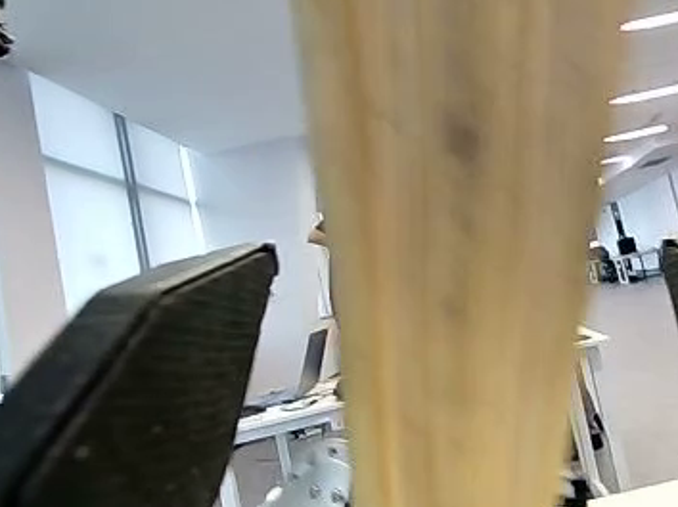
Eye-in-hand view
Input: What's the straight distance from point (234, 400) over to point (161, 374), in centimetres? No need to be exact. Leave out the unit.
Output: 2
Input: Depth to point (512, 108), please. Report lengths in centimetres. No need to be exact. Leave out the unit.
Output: 6
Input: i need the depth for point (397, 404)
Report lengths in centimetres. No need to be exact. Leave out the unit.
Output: 8
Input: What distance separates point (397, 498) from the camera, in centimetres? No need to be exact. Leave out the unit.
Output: 8
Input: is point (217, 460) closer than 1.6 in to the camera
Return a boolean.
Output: false
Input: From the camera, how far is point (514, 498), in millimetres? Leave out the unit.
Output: 88
